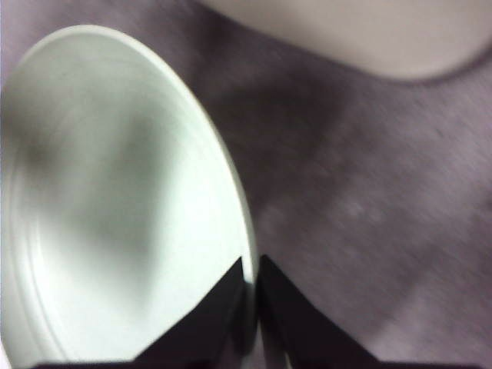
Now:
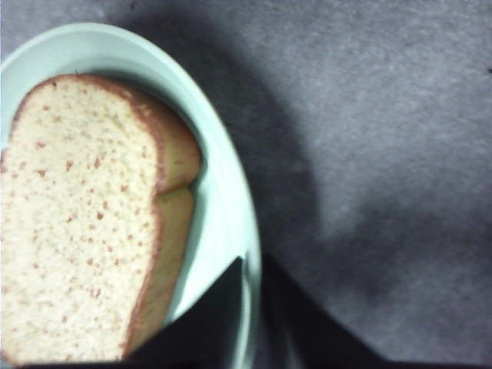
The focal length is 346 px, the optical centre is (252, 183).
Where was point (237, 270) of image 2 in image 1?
on the gripper
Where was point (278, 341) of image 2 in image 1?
on the gripper
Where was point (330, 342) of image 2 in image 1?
on the gripper
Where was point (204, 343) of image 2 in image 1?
on the gripper
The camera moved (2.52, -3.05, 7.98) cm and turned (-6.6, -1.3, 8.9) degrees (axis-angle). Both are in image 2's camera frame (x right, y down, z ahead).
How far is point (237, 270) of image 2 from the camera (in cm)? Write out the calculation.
Match in image 1: it moves with the camera, so can't triangulate
Depth ≈ 10.8 cm
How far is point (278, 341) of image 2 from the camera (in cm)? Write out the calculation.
Match in image 1: it moves with the camera, so can't triangulate
Depth ≈ 8.8 cm
